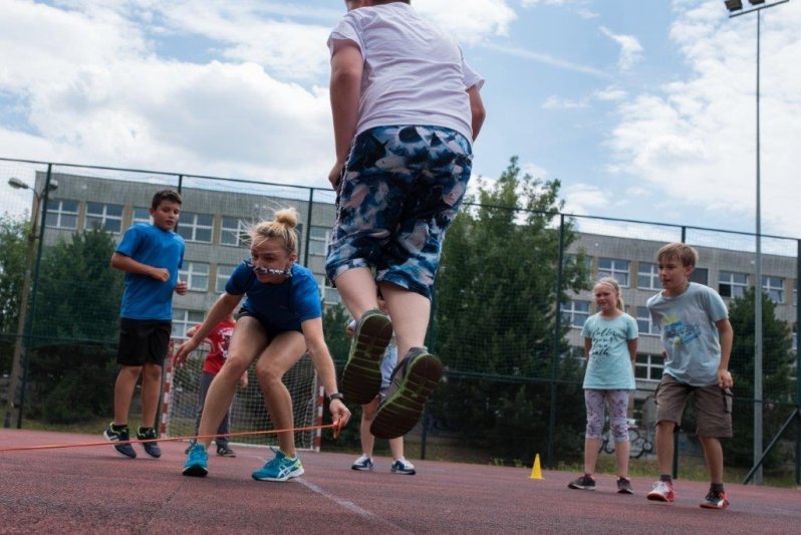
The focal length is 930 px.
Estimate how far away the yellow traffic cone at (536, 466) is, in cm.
950.8
